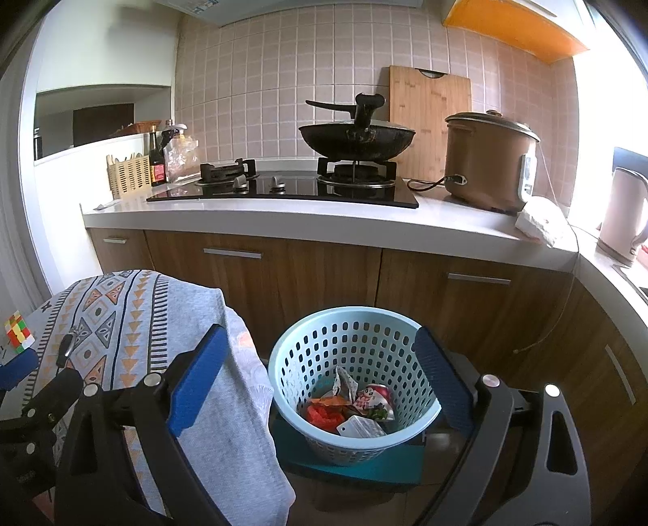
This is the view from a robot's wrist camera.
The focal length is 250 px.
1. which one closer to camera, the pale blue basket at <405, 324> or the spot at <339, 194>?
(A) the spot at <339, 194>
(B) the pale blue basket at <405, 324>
(B) the pale blue basket at <405, 324>
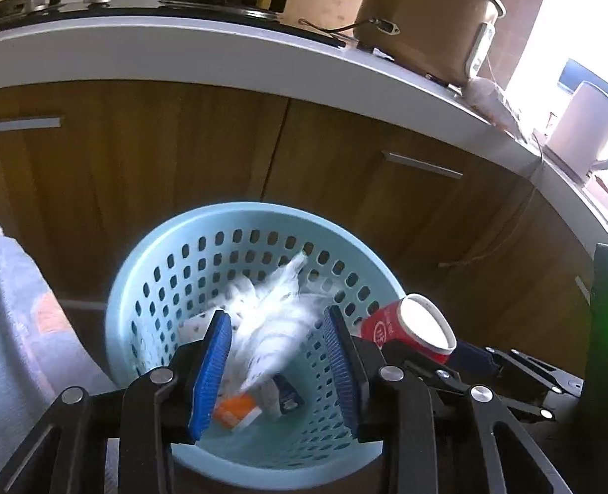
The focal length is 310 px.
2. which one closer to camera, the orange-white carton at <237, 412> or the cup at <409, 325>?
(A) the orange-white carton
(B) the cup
(B) the cup
